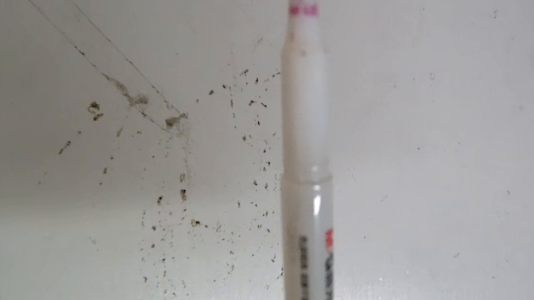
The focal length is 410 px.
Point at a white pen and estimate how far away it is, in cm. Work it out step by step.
Location: (308, 208)
Edge pixels: (283, 263), (332, 261)
Size in pixels = √((332 − 283)² + (263 − 261)²) = 49 px
Physical size ≈ 1.0 cm
Distance = focal length × physical size ÷ size in pixels = 410 × 1.0 ÷ 49 = 8.4 cm
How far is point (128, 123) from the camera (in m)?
0.18
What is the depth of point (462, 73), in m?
0.23
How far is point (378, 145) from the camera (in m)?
0.22
